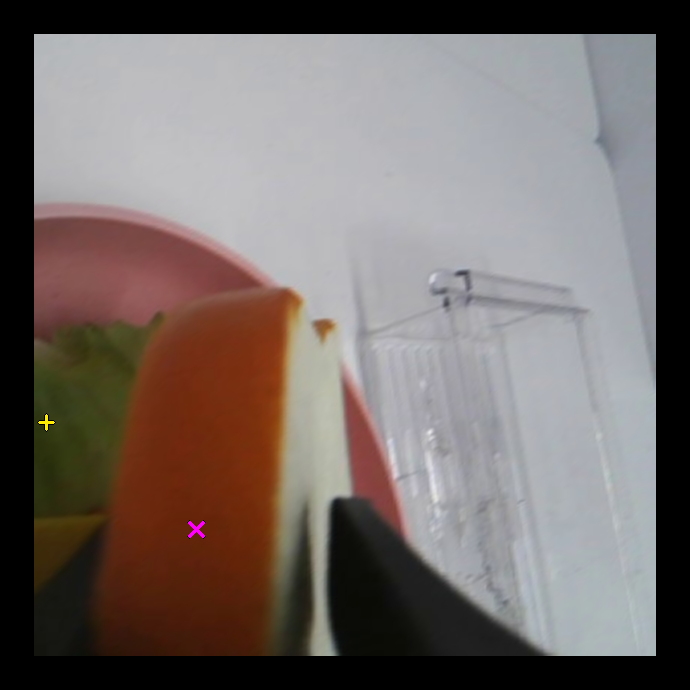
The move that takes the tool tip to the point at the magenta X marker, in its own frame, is zero centimetres left, three centimetres up and three centimetres back.
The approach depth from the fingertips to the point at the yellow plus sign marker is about four centimetres.
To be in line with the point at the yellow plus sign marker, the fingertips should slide four centimetres left.
